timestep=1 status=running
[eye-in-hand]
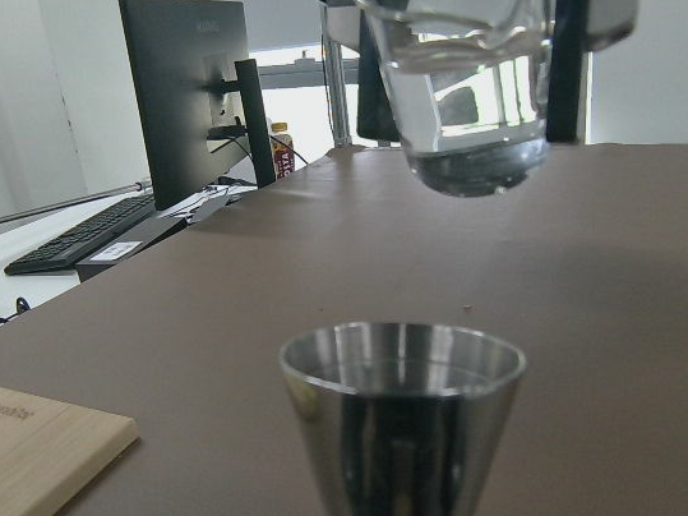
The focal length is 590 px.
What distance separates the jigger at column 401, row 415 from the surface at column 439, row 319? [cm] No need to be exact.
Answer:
Estimated: 45 cm.
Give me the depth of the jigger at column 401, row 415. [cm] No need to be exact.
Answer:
Its depth is about 13 cm.
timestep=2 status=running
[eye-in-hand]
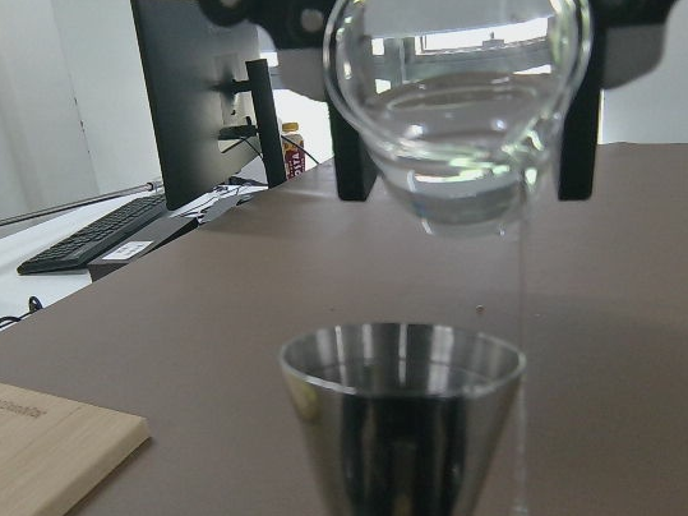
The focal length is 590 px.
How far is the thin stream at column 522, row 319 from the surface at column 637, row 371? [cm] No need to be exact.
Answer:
approx 12 cm
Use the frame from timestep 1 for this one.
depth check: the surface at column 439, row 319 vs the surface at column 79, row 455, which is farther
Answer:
The surface at column 439, row 319 lies farther out.
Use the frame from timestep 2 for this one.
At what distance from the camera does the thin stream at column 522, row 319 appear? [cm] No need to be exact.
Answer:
The camera is 56 cm from the thin stream at column 522, row 319.
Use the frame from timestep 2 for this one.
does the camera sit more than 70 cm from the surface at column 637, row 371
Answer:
Nope.
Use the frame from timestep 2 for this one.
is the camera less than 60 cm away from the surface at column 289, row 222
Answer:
Nope.
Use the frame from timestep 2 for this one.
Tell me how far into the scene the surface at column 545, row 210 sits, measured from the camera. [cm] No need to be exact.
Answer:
It's roughly 84 cm from the lens.
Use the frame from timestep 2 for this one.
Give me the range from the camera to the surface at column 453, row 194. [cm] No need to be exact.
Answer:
Estimated at 15 cm.
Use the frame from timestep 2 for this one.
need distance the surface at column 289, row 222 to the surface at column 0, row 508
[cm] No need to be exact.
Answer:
I'd say 59 cm.
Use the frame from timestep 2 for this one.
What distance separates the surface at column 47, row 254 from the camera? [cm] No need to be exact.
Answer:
Estimated at 114 cm.
